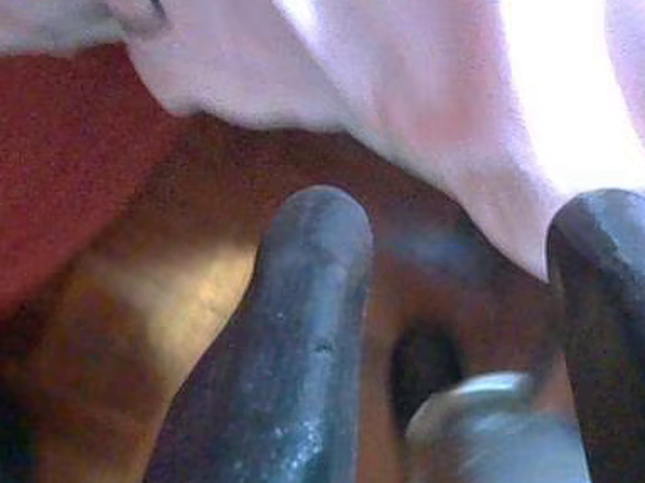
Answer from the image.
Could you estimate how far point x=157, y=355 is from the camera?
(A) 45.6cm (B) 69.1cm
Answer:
(B) 69.1cm
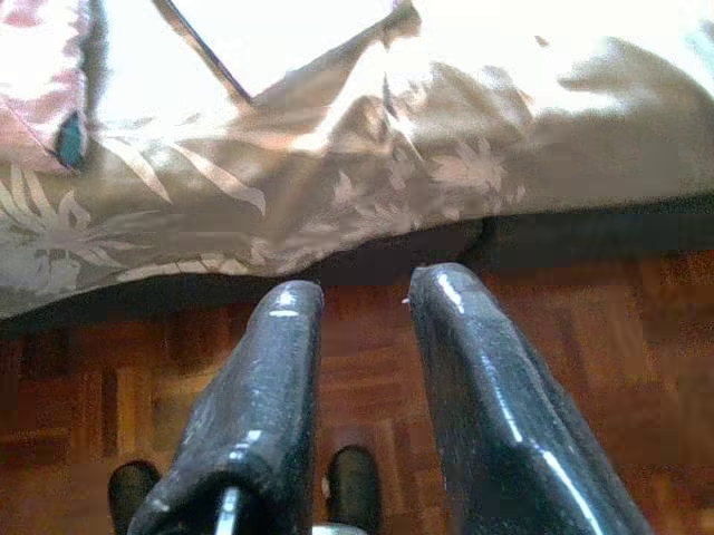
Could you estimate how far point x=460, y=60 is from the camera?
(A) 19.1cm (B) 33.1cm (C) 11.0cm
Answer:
(B) 33.1cm
